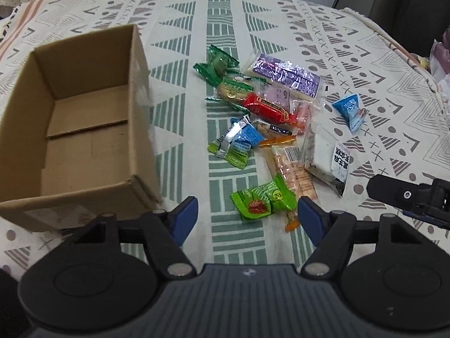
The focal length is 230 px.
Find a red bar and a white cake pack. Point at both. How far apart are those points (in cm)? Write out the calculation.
Red bar: at (267, 107), depth ≈ 28.4 cm
White cake pack: at (327, 160), depth ≈ 25.9 cm
Difference in the image plane ≈ 9.3 cm
Depth difference = 28.4 − 25.9 = 2.5 cm
Total distance = √(difference in the image plane² + depth difference²) = √(9.3² + 2.5²) = 9.6 cm
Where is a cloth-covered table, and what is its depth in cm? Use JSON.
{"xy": [361, 60], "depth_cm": 45.5}
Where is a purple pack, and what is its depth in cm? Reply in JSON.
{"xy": [286, 76], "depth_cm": 34.2}
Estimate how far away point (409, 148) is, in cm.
34.0
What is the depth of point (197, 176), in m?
0.25
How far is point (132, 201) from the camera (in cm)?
15.3
